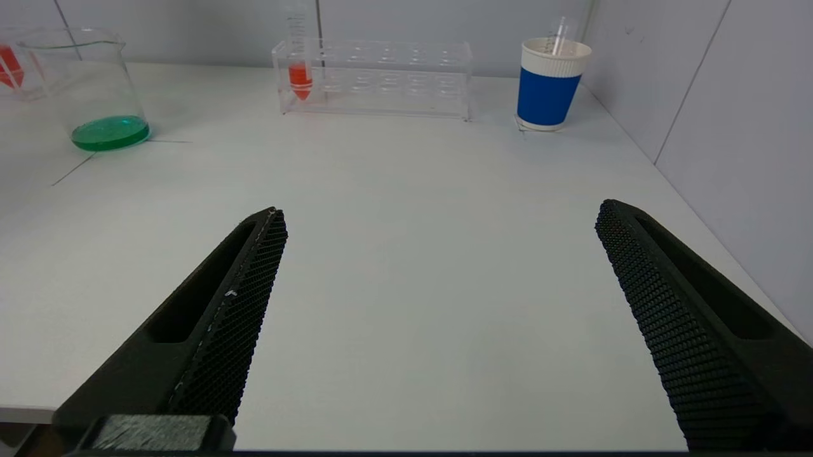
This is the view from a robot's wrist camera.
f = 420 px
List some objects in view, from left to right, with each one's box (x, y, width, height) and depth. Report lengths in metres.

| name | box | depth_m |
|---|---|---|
| glass beaker | [17, 28, 133, 123] | 0.384 |
| clear test tube rack | [272, 39, 200, 81] | 0.561 |
| plastic test tube | [284, 0, 28, 100] | 0.631 |
| blue paper cup | [517, 38, 74, 93] | 0.460 |

